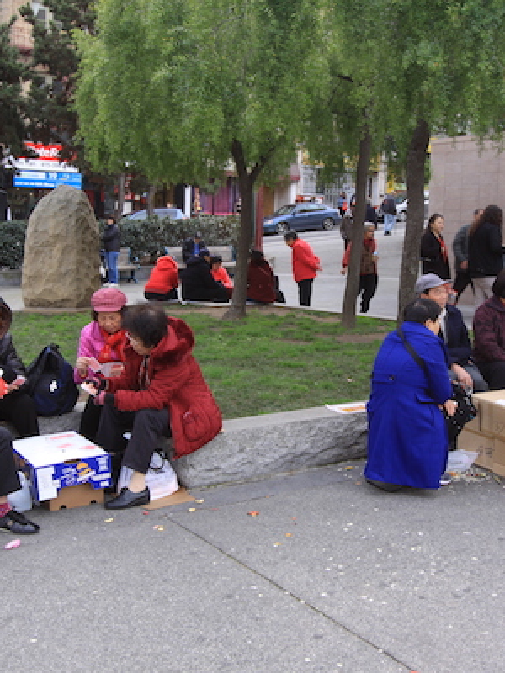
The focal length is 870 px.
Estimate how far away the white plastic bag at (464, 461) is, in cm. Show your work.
Opposite edges: (447, 456), (478, 456)
Physical size: about 20.6 cm
Size in the image = 478 - 447 = 31 px
Depth = focal length * physical size / size in the image = 870 * 20.6 / 31 = 578.1 cm
